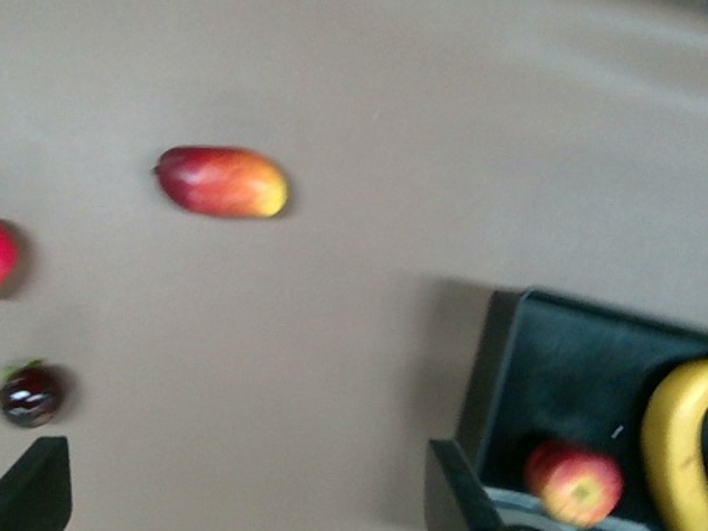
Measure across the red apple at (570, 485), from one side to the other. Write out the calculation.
True size ≈ 6.5 cm
Edge pixels: (559, 519), (584, 448)
Apparent size = √((584 - 559)² + (519 - 448)²) = 75 px
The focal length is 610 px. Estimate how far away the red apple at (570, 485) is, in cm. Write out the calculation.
Distance = focal length × true size / apparent size = 610 × 6.5 / 75 = 52.9 cm
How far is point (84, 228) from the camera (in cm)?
60.3
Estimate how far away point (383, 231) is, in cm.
58.9
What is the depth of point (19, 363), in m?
0.611
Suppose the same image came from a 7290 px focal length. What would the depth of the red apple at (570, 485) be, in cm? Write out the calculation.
Distance = focal length × true size / apparent size = 7290 × 6.5 / 75 = 631.8 cm
